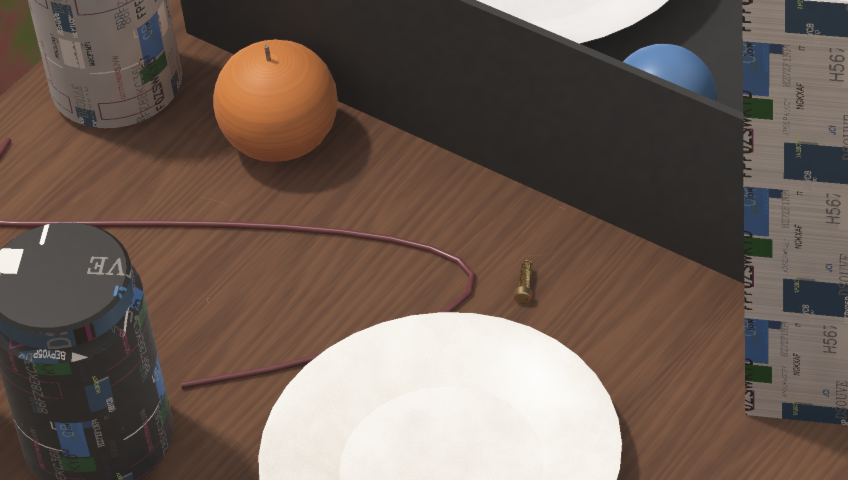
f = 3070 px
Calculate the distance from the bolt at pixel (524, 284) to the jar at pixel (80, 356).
About 0.8 ft, straight-line.

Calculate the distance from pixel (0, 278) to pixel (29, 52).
About 2.8 ft, straight-line.

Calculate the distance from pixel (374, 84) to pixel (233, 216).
About 0.3 ft, straight-line.

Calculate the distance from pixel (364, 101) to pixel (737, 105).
About 0.7 ft, straight-line.

